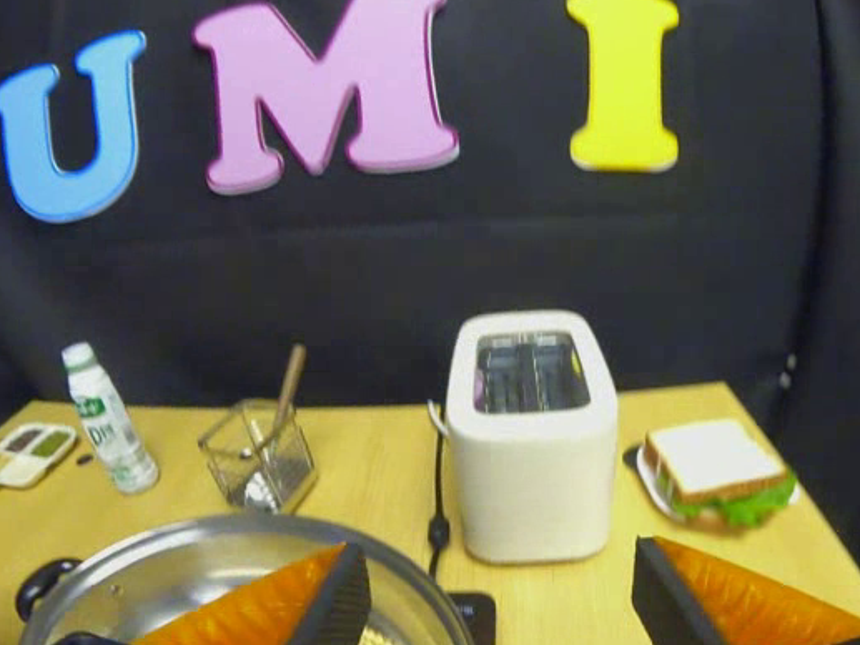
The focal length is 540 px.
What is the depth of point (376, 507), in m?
0.510
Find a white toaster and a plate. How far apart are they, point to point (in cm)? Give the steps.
White toaster: at (531, 439), depth: about 36.4 cm
Plate: at (662, 496), depth: about 46.9 cm
Difference in the image plane: about 16.5 cm
Depth difference = 46.9 - 36.4 = 10.5 cm
Straight-line distance = sqrt(difference in the image plane^2 + depth difference^2) = sqrt(16.5^2 + 10.5^2) = 19.6 cm
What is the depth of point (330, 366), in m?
0.820
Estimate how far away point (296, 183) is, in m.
0.707
